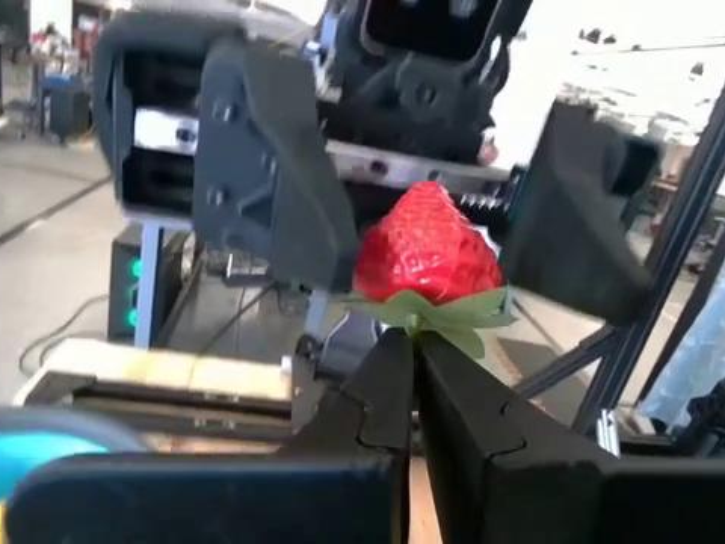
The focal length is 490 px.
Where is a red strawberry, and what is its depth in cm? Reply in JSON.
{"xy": [426, 256], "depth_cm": 11.5}
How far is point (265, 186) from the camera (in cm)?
14.0
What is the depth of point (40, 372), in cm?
63.9
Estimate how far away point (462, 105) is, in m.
0.18
